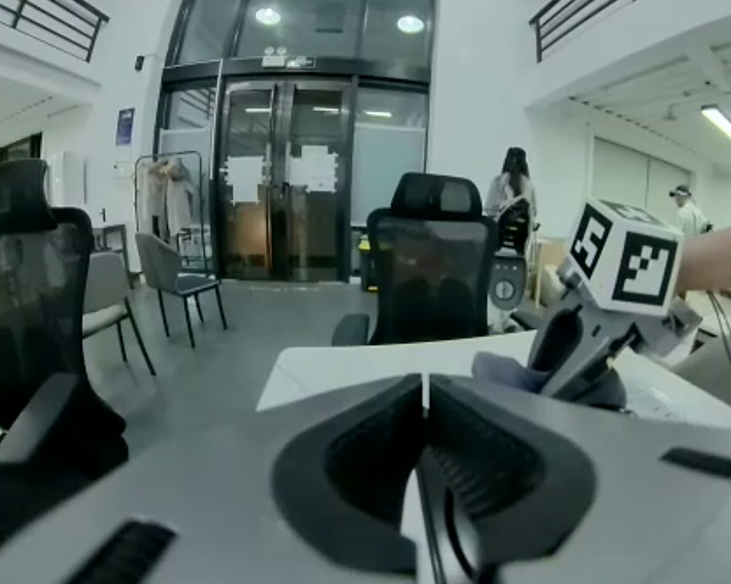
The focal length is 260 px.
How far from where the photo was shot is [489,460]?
0.073 meters

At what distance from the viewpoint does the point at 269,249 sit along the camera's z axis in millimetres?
3193

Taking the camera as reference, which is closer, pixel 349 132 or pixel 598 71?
pixel 598 71

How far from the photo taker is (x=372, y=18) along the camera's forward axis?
2242mm

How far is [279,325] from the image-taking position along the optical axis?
7.603 ft

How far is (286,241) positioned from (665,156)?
6.173 metres

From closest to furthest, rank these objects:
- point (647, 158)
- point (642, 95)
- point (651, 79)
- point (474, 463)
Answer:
point (474, 463), point (651, 79), point (642, 95), point (647, 158)

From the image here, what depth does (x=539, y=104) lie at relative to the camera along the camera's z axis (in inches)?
85.39

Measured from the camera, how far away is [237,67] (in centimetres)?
239.4

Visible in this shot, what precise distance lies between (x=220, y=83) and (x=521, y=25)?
3868 mm

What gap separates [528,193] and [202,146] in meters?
3.636

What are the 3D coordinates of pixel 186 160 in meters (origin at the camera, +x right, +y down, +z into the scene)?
(-2.133, -1.396, 2.646)

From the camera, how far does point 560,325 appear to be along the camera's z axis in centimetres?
22.8

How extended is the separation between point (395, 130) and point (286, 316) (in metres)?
2.366

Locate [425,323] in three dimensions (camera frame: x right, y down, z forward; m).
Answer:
(0.221, 0.124, 0.992)

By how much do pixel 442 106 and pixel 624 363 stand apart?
306.0 centimetres

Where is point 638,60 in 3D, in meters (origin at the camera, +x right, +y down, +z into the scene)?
(2.023, -1.734, 0.837)

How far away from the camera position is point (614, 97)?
173.0 cm

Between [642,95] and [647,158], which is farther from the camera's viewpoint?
[647,158]

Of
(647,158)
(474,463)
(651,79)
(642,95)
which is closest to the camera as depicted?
(474,463)

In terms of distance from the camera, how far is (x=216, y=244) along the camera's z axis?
10.153ft

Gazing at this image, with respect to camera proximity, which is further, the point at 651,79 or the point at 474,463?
the point at 651,79

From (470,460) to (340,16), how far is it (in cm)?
402.4
